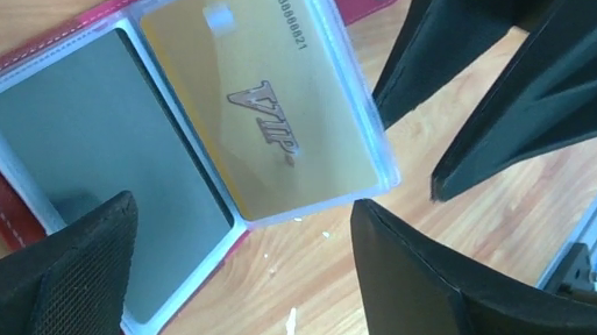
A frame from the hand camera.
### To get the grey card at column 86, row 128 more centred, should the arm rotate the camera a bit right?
no

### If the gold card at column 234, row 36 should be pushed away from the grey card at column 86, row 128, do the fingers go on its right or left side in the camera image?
left

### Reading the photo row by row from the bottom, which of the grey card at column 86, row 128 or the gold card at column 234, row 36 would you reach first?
the grey card

